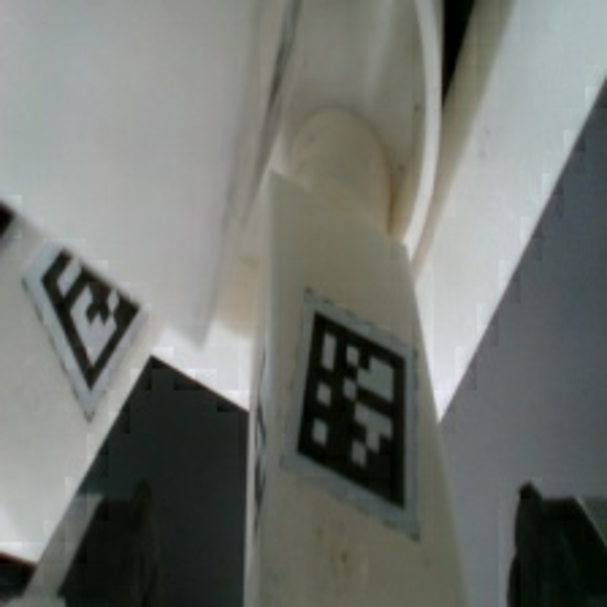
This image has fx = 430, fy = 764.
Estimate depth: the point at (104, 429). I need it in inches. 4.2 inches
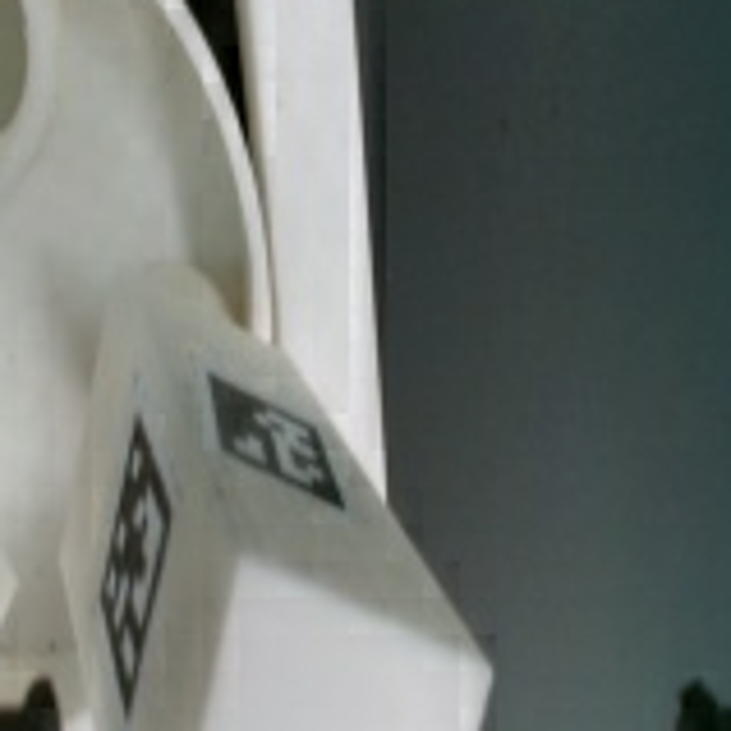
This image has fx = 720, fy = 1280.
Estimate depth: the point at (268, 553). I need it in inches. 3.4 inches
